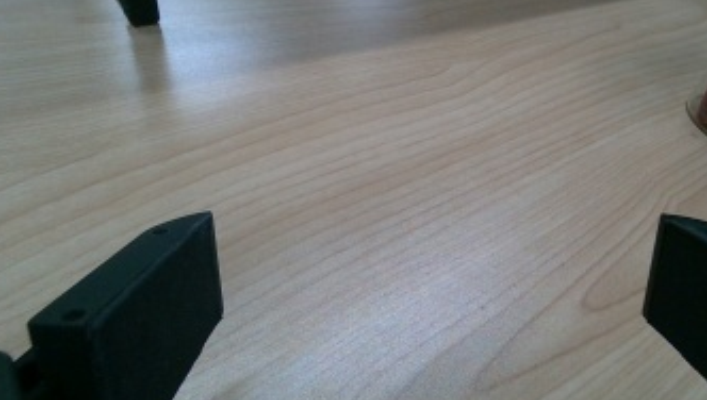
How much further away from here is the surface at 693,101 than the surface at 231,111? Report lengths in centimetres. Format: JSON Answer: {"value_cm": 4.3}
Check whether the distance from the camera to the surface at 488,232 exceeds 9 cm. Format: JSON Answer: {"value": true}
I'm wondering how far the surface at 488,232 is from the surface at 341,224. Report lengths in centimetres. Format: JSON Answer: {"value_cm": 5.8}
Let me check the distance from the surface at 231,111 to the surface at 693,101. Report lengths in centimetres. Format: JSON Answer: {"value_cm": 25.8}
Camera-to-surface at 386,279 range? Report lengths in centimetres. Format: JSON Answer: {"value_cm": 16.1}
Along the viewing direction, how far away is the surface at 341,224? Report lengths in centimetres. Format: JSON Answer: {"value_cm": 17.6}
how far away is the surface at 282,269 from the camera in this shot
Report lengths in centimetres. Format: JSON Answer: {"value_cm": 16.0}
How far into the scene is the surface at 182,243, counting from the camera? Report lengths in centimetres. Format: JSON Answer: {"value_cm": 8.1}
